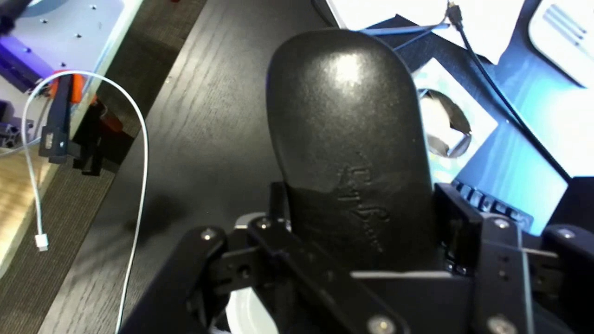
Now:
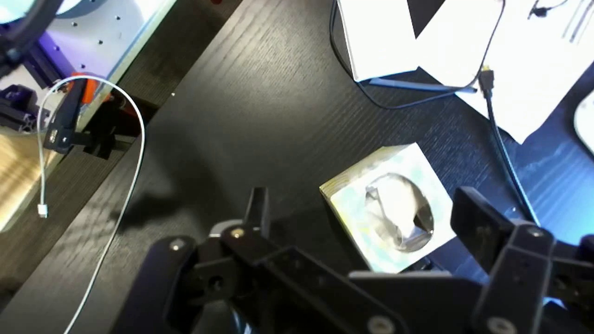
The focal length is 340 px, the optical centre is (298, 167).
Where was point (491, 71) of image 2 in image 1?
[457, 6]
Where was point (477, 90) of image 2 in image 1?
[449, 24]
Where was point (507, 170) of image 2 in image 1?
[493, 89]
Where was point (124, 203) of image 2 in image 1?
[138, 210]
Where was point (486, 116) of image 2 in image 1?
[463, 46]
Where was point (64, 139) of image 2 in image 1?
[61, 144]
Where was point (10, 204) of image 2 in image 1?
[2, 242]
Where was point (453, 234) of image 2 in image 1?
[489, 133]
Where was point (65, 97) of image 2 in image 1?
[51, 100]
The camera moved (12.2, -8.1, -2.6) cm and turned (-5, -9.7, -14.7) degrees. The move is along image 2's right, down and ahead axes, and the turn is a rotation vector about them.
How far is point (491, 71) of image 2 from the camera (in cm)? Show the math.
Same point in image 1: (457, 6)
Lens distortion: small
Without the rotation = (457, 6) rotated by (5, 9.7, 14.7) degrees = (591, 9)
Parallax in x = 591 - 491 = 100 px
Pixels from centre = 591 - 298 = 293 px
Depth = (focal length * move right - pixels from centre * move ahead) / parallax = (340 * 12.2 - 293 * (-2.6)) / 100 = (4148 - (-761.8)) / 100 = 4909.8 / 100 = 49.1 cm
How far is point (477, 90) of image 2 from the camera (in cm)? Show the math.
Same point in image 1: (449, 24)
Lens distortion: small
Without the rotation = (449, 24) rotated by (5, 9.7, 14.7) degrees = (574, 28)
Parallax in x = 574 - 477 = 97 px
Pixels from centre = 574 - 298 = 276 px
Depth = (focal length * move right - pixels from centre * move ahead) / parallax = (340 * 12.2 - 276 * (-2.6)) / 97 = (4148 - (-717.6)) / 97 = 4865.6 / 97 = 50.2 cm
